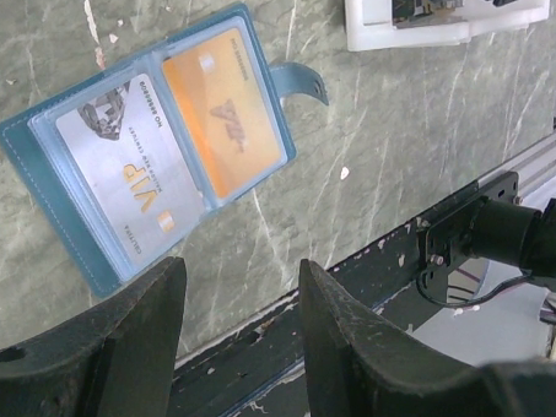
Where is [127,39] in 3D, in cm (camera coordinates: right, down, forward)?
(-7.7, -8.6, 24.1)

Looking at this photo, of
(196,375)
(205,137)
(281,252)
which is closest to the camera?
(205,137)

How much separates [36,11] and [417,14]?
266mm

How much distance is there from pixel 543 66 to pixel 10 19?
0.59m

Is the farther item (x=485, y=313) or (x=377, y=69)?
(x=485, y=313)

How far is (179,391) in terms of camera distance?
1.015 ft

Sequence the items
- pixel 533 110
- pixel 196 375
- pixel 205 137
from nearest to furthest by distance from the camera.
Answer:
pixel 205 137 < pixel 196 375 < pixel 533 110

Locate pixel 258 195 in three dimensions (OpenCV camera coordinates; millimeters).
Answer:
(-13, -9, 322)

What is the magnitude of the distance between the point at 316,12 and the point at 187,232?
173 millimetres

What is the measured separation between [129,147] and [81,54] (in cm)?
4.9

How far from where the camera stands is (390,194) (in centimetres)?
42.7

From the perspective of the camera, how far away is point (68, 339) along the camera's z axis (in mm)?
83

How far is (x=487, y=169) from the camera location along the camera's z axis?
54.7 centimetres

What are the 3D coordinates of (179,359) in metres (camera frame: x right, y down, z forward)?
(-0.063, 0.097, 0.305)

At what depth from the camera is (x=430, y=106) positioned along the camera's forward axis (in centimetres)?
44.1

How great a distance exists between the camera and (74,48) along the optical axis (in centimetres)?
22.5

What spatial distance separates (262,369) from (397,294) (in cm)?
16.5

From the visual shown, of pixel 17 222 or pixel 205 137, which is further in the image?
pixel 205 137

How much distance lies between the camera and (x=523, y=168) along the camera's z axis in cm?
61.3

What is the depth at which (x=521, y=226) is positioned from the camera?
475mm

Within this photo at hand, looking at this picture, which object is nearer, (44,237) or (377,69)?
(44,237)

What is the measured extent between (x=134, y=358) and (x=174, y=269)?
46 mm

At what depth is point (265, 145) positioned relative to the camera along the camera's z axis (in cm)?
30.3
